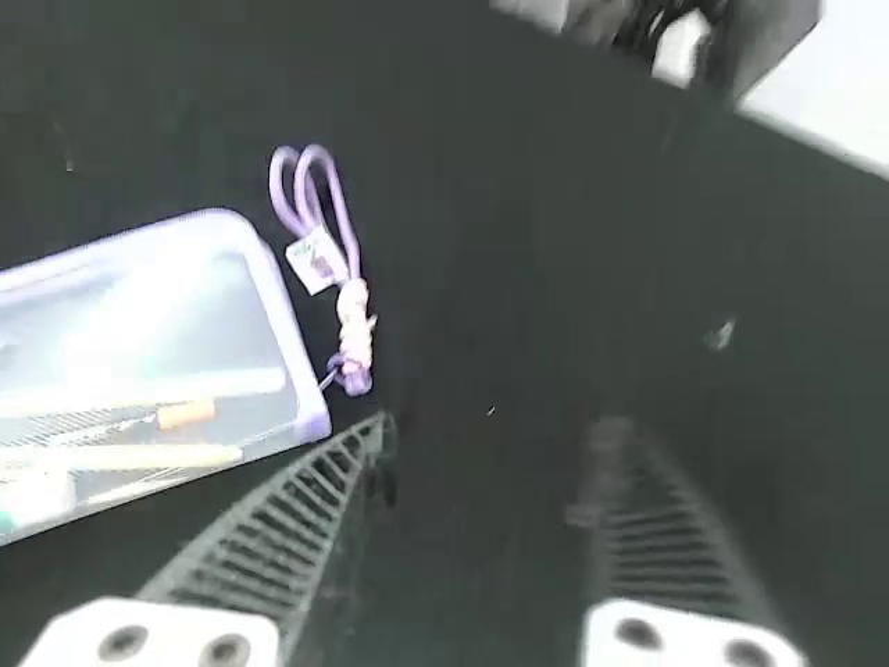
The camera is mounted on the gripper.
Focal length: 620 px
How wide is the white tag at pixel (316,260) where the fingers would close on it? I need it in m. Roughly is fine.
=> Approximately 0.03 meters.
